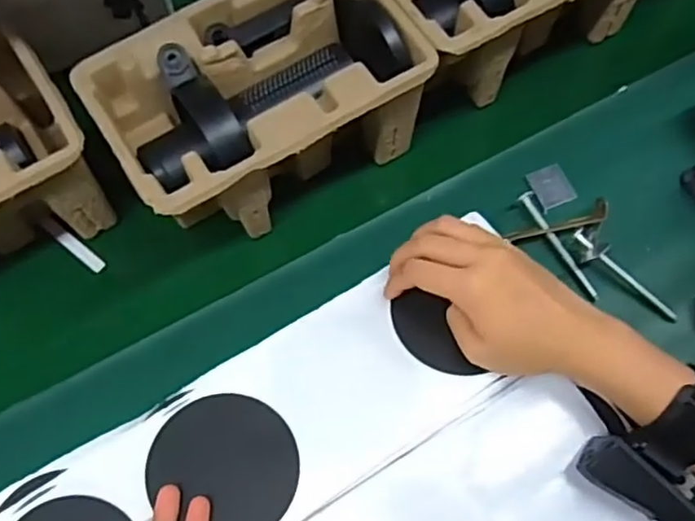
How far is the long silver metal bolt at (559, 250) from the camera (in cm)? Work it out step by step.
Opposite edges: (523, 193), (594, 302)
Actual size ≈ 10.2 cm
Apparent size = √((594 - 523)² + (302 - 193)²) = 130 px
Focal length ≈ 640 px
Depth = focal length · actual size / apparent size = 640 · 10.2 / 130 = 50.2 cm
